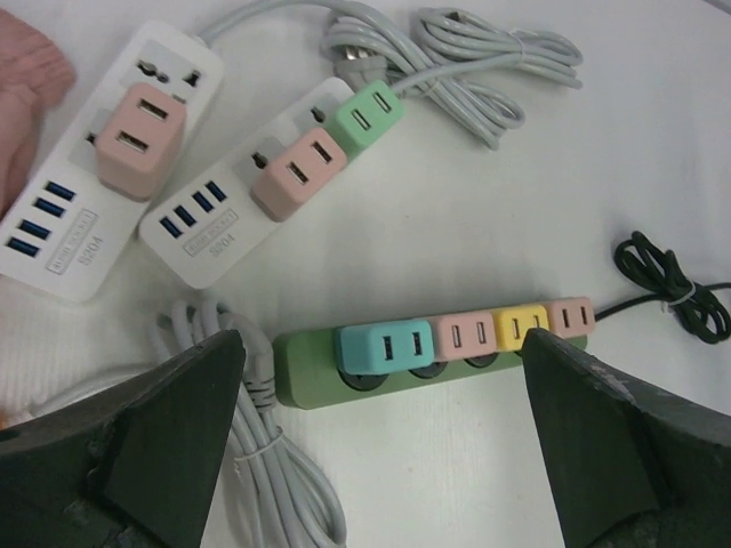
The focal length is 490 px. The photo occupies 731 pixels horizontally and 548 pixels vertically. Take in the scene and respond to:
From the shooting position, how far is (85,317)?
264 millimetres

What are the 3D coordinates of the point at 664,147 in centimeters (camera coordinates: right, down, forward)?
(32.8, -13.9, 52.4)

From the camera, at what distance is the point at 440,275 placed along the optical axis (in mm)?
369

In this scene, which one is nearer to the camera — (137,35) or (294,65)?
(137,35)

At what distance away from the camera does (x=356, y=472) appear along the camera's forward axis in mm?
318

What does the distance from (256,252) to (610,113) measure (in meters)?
0.395

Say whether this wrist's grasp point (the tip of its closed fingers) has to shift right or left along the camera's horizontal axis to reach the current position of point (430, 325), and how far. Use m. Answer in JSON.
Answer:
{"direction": "right", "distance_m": 0.031}

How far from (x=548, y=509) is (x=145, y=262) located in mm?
347

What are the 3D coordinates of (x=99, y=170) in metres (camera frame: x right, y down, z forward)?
(-0.121, -0.047, 0.230)

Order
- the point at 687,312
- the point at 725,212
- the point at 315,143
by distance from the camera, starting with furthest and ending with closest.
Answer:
the point at 725,212, the point at 687,312, the point at 315,143

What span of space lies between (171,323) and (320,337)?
8.1cm

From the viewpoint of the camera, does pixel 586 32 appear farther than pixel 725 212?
No

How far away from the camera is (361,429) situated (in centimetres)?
32.4

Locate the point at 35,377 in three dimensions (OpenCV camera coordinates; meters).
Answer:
(-0.164, 0.051, 0.251)

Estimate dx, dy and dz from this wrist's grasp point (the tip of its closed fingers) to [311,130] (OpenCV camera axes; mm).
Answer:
(-32, -92, 104)

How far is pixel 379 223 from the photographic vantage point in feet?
1.157

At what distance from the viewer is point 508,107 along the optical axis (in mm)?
399

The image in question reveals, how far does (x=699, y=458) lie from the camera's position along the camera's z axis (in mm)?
64

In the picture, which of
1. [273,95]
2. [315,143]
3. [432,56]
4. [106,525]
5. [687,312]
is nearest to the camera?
[106,525]

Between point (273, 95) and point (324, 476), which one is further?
point (273, 95)

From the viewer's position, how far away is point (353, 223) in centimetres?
34.3

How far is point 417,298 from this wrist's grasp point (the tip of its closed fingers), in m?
0.211

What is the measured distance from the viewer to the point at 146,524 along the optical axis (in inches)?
3.61

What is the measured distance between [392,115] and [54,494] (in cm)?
24.4

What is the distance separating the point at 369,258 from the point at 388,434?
0.395 ft

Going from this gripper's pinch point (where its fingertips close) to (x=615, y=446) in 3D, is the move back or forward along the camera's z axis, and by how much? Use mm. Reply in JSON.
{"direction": "back", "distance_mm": 61}

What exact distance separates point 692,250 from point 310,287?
0.443 metres
